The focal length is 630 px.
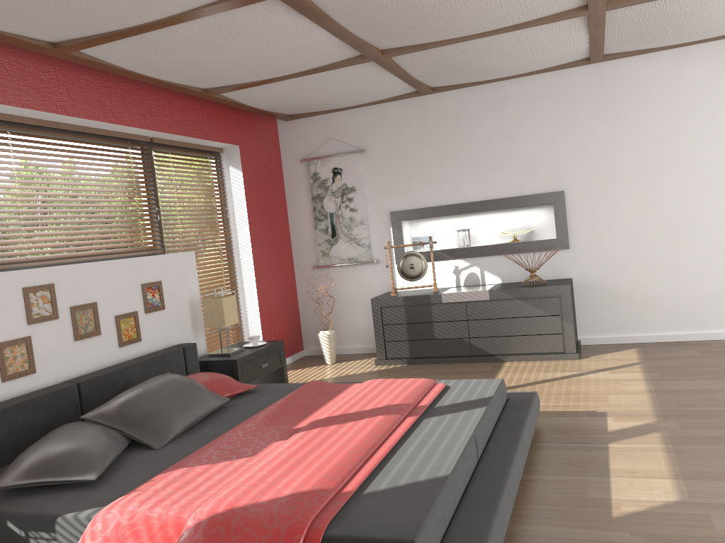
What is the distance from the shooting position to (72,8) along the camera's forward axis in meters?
2.79

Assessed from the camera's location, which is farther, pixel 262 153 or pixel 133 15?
pixel 262 153

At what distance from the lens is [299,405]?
10.7ft

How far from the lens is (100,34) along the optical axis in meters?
3.27

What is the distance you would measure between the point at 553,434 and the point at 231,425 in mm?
1709

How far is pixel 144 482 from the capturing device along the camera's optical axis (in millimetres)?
2479

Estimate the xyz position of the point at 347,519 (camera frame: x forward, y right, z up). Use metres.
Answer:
(1.96, -0.05, -0.78)

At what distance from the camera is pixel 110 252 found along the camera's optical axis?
4.30 m

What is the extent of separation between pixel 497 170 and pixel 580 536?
12.7ft

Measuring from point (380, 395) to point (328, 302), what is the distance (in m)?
3.21

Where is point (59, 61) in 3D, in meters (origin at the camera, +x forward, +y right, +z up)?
(3.80, -1.83, 1.27)

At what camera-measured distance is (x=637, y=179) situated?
5.27 meters

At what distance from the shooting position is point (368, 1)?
3.17 metres

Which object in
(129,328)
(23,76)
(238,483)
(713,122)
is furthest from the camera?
(713,122)

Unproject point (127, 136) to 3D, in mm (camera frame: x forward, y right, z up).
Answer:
(4525, -1696, 977)

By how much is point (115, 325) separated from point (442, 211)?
313 centimetres

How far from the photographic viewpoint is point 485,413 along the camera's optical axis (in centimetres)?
290

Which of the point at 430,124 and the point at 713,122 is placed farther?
the point at 430,124

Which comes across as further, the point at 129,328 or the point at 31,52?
the point at 129,328

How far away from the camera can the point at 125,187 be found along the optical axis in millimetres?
4486

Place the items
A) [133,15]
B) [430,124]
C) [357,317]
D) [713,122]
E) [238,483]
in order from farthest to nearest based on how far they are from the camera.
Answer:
1. [357,317]
2. [430,124]
3. [713,122]
4. [133,15]
5. [238,483]

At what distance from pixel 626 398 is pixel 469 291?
67.1 inches

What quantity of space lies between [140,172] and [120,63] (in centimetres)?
103
